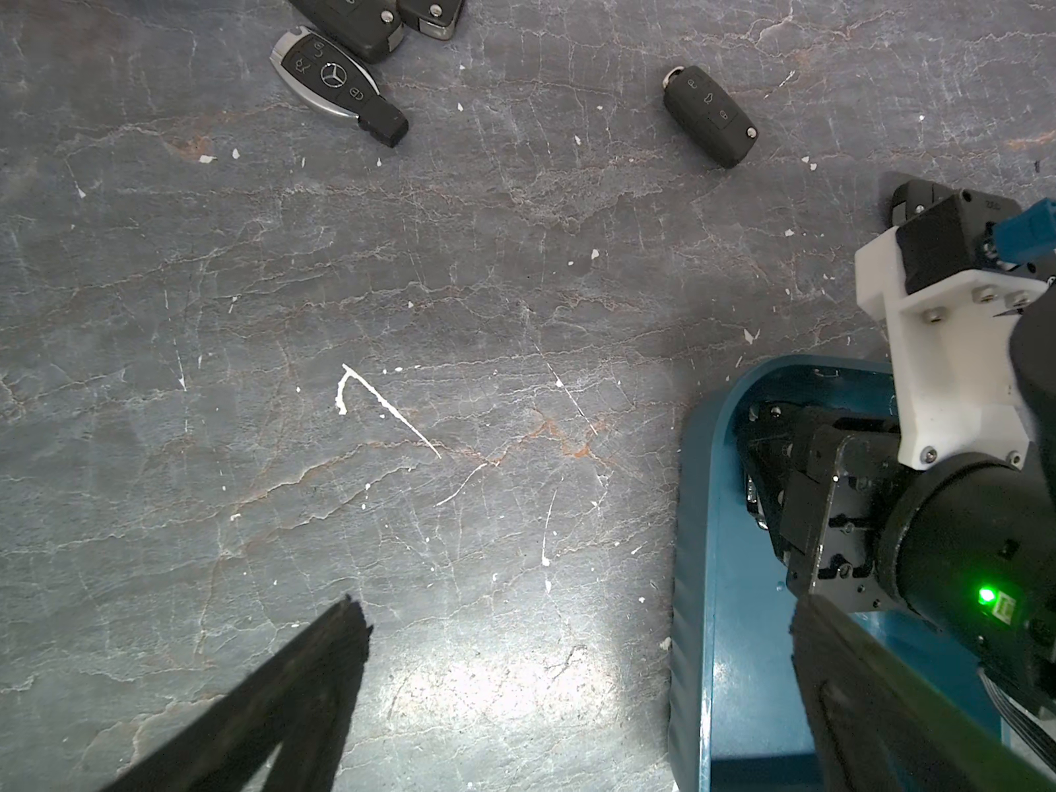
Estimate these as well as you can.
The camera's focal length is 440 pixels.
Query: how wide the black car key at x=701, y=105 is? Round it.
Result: About 3 centimetres, judging by the image.
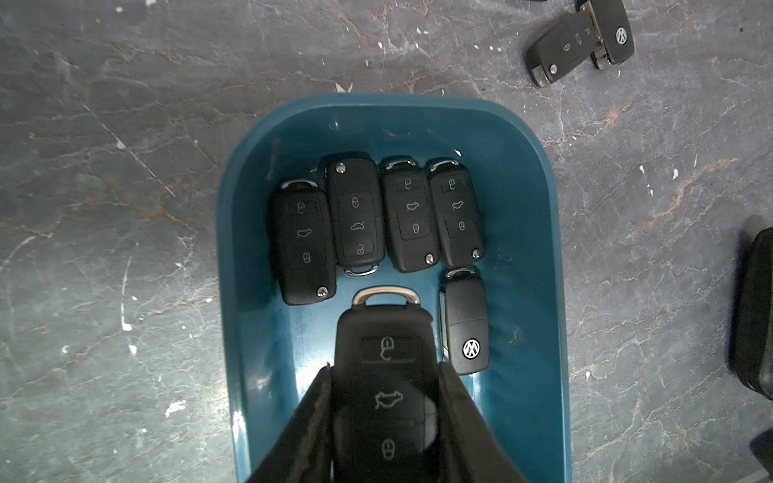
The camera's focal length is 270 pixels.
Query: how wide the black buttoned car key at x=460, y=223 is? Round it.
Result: About 3 centimetres, judging by the image.
